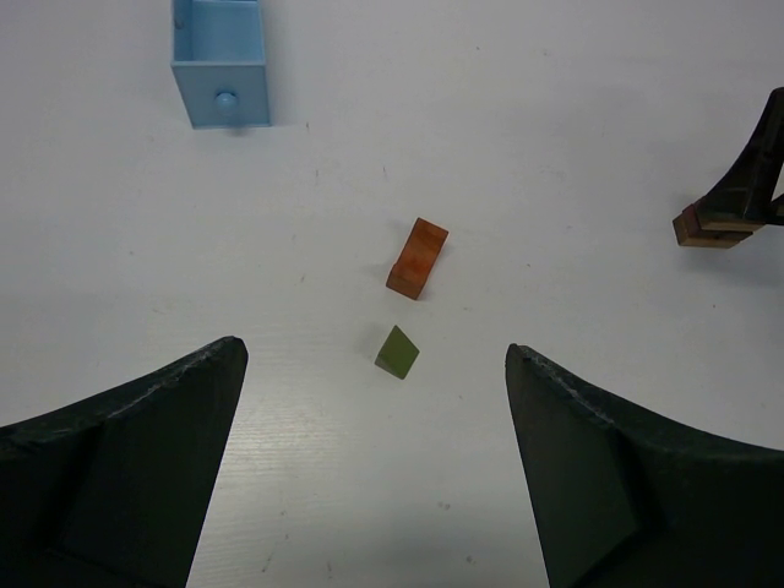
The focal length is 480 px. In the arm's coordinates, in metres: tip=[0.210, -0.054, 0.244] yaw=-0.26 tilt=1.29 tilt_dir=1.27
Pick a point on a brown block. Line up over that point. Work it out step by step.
Brown block: at (409, 275)
Where the gripper would land: (332, 441)
Error right in the image ≈ 0.054 m
Error up in the image ≈ 0.131 m
Image right, in the arm's axes = (cos(yaw), sin(yaw)) = (cos(-0.26), sin(-0.26)) = (0.966, -0.257)
Image up, in the arm's axes = (-sin(yaw), cos(yaw)) = (0.257, 0.966)
Move = error right × image right + error up × image up = 0.054 × (0.966, -0.257) + 0.131 × (0.257, 0.966) = (0.086, 0.113) m
Target = tip + move = (0.210, -0.054) + (0.086, 0.113) = (0.296, 0.059) m
Length of the move = √(0.086² + 0.113²) = 0.142 m
Lined up already (within 0.02 m)? 0.142 ≥ 0.02, so no
